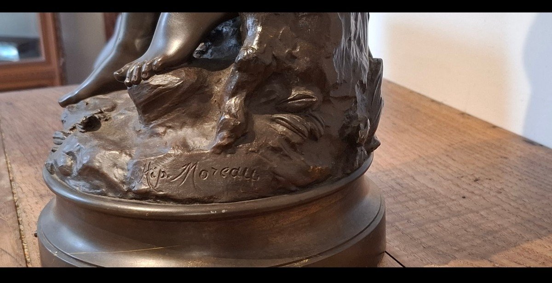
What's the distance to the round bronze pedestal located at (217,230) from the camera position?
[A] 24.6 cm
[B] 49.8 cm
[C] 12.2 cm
B
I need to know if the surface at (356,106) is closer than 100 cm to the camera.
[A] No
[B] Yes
B
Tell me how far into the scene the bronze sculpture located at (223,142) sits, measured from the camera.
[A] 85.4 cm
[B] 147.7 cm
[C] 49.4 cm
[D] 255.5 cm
C
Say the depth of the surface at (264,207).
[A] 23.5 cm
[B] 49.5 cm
B
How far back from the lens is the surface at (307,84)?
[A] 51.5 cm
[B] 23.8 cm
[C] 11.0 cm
A
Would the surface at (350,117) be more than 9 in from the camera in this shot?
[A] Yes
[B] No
A
